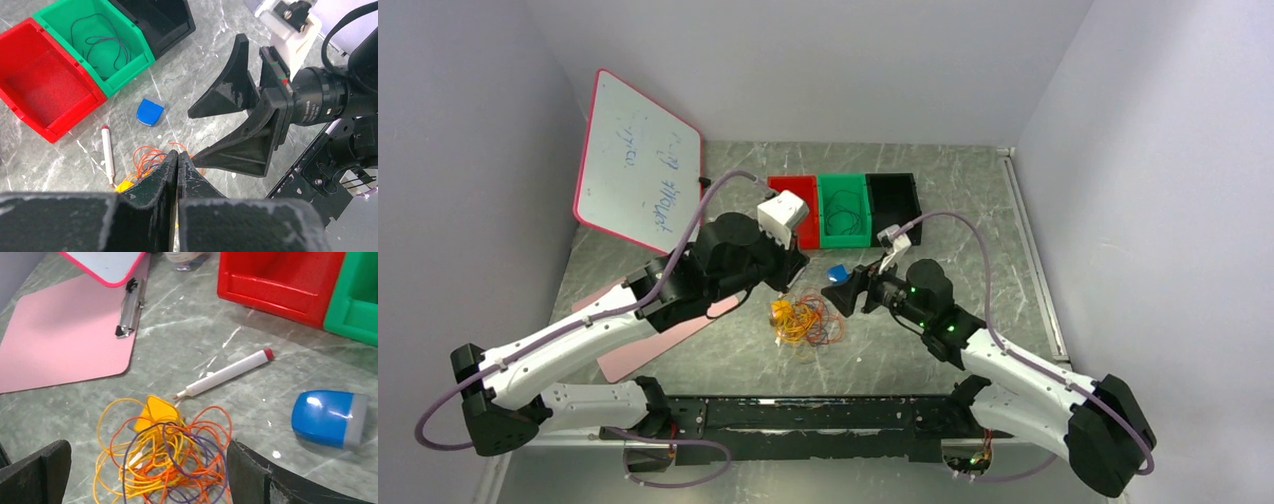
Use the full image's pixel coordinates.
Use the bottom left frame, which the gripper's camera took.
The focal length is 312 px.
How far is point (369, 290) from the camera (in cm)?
27.3
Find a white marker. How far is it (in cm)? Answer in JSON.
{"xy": [223, 373], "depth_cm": 32.1}
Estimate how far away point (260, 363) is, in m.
0.311
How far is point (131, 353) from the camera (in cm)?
41.0
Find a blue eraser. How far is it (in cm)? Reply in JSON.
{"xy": [329, 417], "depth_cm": 24.5}
